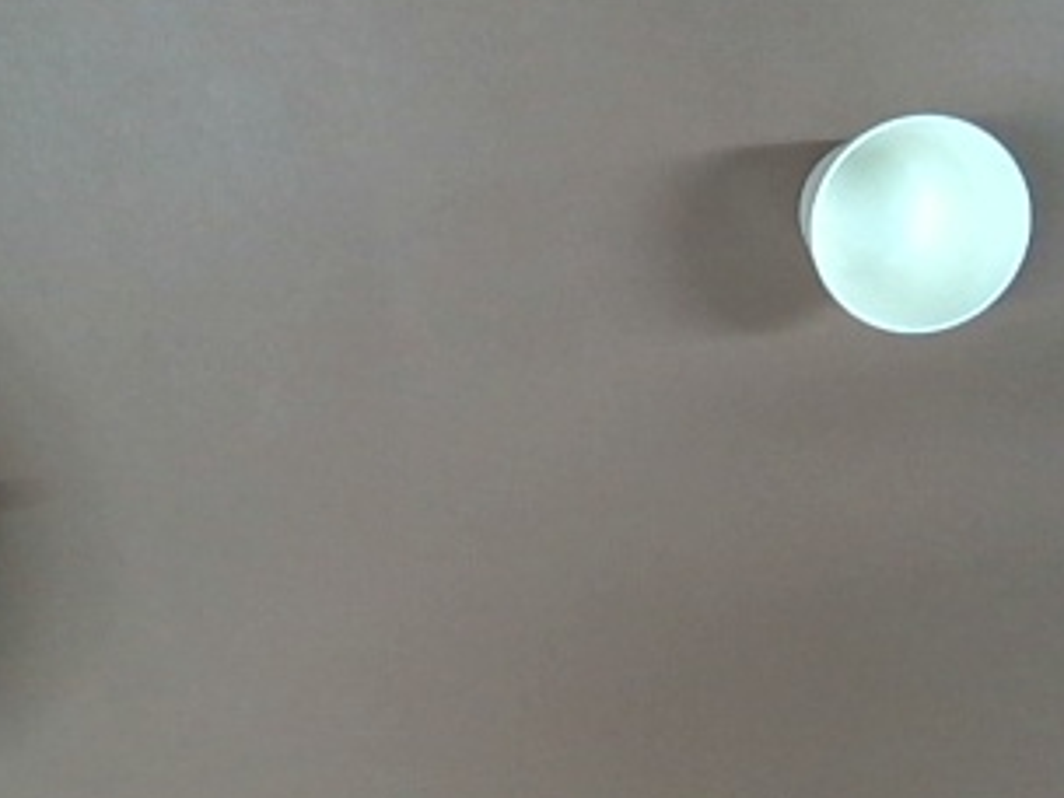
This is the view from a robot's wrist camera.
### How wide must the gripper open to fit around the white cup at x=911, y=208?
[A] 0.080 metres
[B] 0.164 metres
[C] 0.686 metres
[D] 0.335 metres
[A]

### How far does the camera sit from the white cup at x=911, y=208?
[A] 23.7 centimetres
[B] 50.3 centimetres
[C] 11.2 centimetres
[B]

